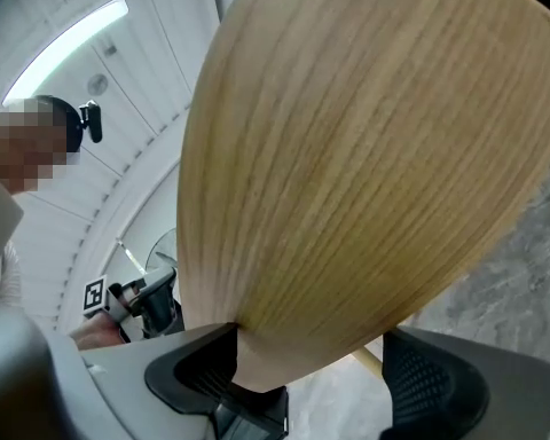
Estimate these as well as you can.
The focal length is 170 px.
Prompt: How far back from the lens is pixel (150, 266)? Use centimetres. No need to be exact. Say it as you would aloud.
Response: One hundred twenty-four centimetres.

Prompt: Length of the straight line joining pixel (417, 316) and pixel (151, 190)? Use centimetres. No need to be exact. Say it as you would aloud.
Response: Two hundred eighty-two centimetres.

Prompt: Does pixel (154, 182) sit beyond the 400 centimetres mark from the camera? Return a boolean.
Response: False

